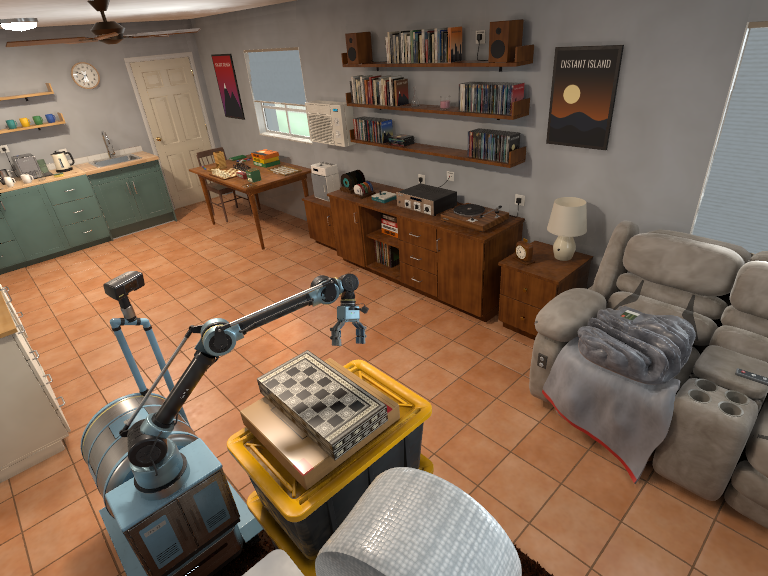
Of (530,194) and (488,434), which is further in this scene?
(530,194)

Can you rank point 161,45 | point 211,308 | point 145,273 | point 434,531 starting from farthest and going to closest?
point 161,45 > point 145,273 > point 211,308 > point 434,531

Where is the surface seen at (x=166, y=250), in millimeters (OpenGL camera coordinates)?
(-2625, 453, -5556)

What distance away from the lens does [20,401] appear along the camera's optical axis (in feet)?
8.582

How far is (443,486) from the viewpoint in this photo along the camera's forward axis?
52.61 inches

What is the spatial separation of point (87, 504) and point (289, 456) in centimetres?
163.6

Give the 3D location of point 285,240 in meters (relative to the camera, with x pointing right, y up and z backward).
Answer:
(-1.188, 0.573, -5.553)

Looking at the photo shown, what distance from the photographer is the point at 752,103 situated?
93.78 inches

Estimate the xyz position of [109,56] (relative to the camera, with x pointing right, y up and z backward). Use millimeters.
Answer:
(-3446, 2906, -5779)

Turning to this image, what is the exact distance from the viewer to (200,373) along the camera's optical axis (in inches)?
67.55

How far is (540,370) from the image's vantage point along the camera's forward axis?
2.684 meters

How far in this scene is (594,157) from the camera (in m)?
3.037

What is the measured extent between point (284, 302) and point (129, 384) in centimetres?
234.5

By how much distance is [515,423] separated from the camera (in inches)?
109.64

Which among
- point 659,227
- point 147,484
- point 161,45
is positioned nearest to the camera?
point 147,484

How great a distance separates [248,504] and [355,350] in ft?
5.393

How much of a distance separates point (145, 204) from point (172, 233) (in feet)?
1.795

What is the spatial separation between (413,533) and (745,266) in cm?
216.3

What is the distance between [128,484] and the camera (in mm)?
1855

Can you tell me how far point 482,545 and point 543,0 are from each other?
308.5 centimetres

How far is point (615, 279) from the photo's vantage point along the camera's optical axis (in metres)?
2.813

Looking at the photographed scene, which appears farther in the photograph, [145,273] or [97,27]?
[145,273]

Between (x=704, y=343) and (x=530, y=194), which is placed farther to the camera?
(x=530, y=194)
